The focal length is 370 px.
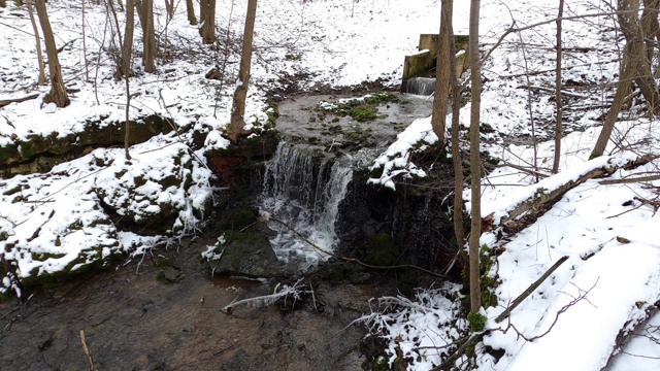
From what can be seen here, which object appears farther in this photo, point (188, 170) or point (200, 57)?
point (200, 57)

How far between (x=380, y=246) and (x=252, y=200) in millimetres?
3046

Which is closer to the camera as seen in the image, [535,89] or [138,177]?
[138,177]

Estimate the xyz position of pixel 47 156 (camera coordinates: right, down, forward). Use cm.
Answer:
(-512, -53, 677)

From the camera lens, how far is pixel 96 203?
6402 millimetres

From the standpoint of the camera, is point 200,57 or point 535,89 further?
point 200,57

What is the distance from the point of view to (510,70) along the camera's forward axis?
9875mm

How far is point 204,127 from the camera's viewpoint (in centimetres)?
770

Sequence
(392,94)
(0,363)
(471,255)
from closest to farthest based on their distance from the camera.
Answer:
(471,255) → (0,363) → (392,94)

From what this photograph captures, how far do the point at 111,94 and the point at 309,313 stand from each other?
668 centimetres

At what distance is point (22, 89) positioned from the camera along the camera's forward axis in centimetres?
783

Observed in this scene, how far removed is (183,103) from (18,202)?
11.8 feet

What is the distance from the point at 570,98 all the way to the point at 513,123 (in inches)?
72.4

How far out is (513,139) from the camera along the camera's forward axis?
7.14 metres

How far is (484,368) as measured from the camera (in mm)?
3055

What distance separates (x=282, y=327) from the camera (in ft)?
16.4

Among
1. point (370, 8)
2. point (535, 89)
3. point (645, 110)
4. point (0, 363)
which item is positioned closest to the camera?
point (0, 363)

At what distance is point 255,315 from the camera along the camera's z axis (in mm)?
5180

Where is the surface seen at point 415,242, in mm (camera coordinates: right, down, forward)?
(1327, 893, 5812)

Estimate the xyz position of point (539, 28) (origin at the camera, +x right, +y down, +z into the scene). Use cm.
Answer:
(642, -481, 1140)

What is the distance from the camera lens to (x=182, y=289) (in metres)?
5.65

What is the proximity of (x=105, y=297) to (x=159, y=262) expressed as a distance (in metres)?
0.89

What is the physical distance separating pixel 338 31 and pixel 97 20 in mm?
8740
